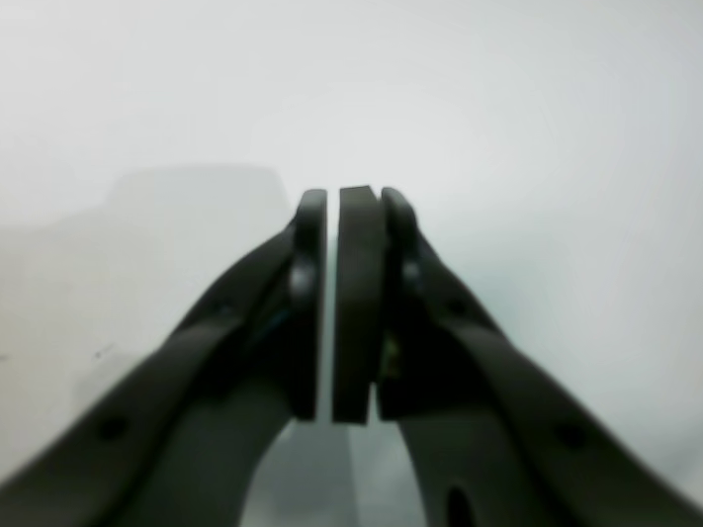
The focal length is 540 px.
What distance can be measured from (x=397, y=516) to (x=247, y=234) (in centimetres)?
9.6

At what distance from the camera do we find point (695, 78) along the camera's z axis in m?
0.17

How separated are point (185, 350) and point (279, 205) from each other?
7.2 cm

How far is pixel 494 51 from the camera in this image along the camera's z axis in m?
0.15

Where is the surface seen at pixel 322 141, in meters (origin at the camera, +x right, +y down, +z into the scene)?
(-0.008, -0.032, 0.143)

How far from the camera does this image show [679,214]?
17.5cm

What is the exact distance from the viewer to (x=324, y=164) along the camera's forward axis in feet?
0.47

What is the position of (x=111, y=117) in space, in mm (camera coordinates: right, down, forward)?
(-58, -35, 129)

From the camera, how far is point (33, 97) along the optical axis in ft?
0.41

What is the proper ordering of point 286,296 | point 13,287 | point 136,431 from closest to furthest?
point 136,431 < point 286,296 < point 13,287

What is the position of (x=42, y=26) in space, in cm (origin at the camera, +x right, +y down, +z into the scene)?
(-7.1, -5.5, 12.3)

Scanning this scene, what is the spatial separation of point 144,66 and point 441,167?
8.1 centimetres

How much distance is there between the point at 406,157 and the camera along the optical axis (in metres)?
0.15

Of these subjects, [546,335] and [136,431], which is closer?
[136,431]

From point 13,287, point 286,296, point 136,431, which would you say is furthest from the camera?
point 13,287

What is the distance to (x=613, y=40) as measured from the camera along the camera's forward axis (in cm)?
16.1

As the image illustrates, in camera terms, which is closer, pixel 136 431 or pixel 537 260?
pixel 136 431

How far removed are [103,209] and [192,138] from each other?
1.08 inches

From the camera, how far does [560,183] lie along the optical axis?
16.2cm

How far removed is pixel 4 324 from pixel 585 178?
164mm

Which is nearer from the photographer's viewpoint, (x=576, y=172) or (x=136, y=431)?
(x=136, y=431)

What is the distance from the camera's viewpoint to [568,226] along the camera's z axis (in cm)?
16.5
